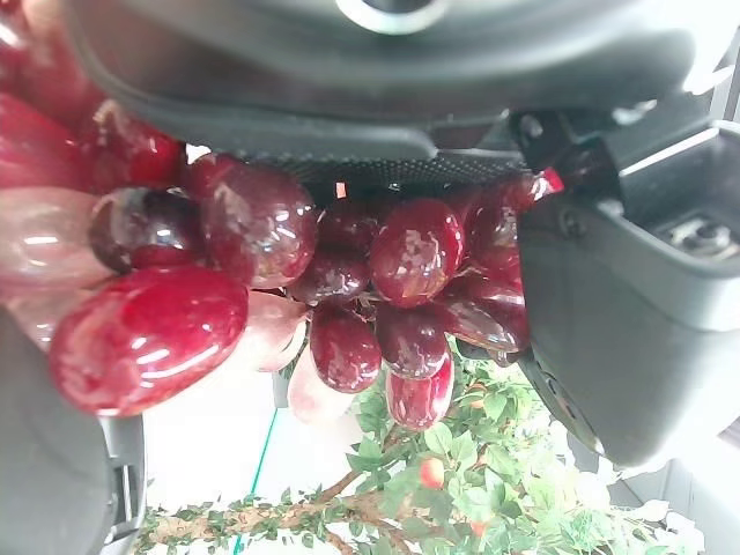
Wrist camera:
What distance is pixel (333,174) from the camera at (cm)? Approx. 7.6 cm.
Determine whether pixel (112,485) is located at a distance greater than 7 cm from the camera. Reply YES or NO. YES.
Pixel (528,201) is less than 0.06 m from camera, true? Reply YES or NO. NO.
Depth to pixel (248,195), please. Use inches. Approx. 2.7 in.
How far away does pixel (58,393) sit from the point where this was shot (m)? Approx. 0.071 m.
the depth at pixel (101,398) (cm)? Approx. 6.4 cm.
